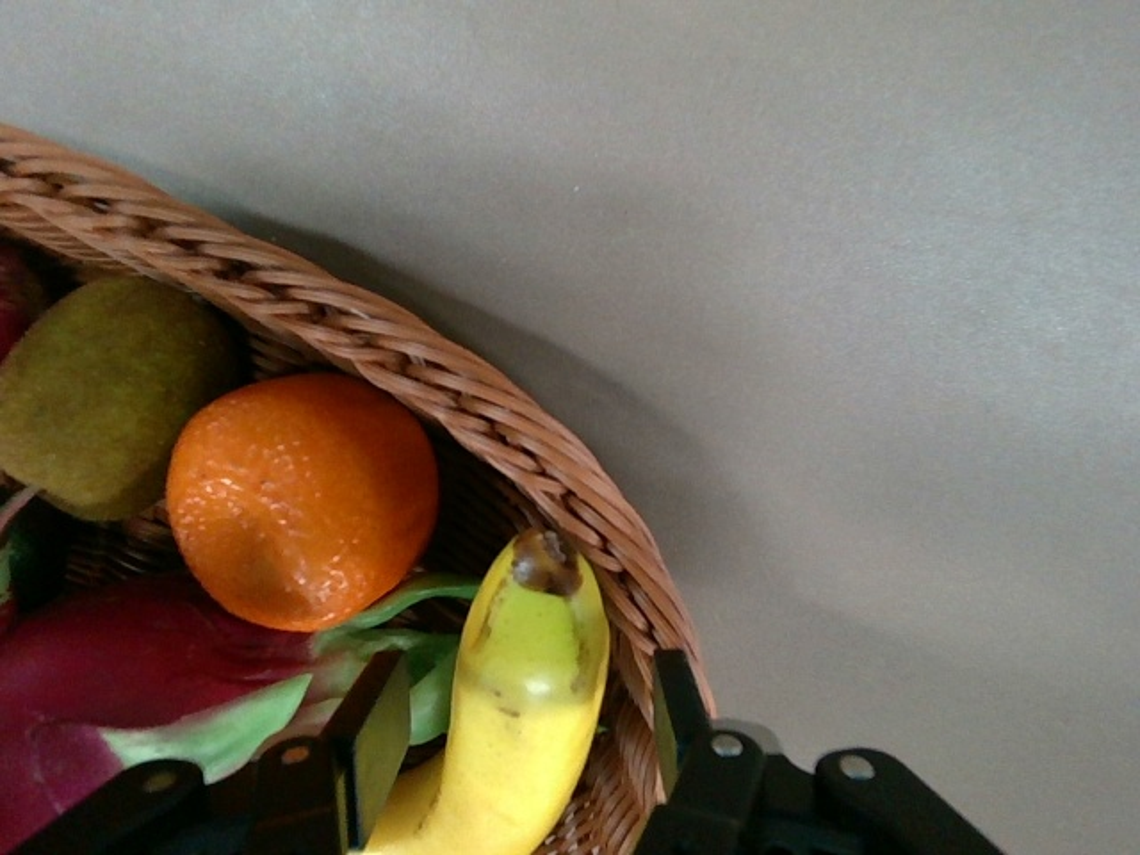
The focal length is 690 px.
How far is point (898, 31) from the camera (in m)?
0.17
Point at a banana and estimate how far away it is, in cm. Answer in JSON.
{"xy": [492, 793], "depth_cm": 16.6}
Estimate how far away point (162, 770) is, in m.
0.11
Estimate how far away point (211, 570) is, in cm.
18.1
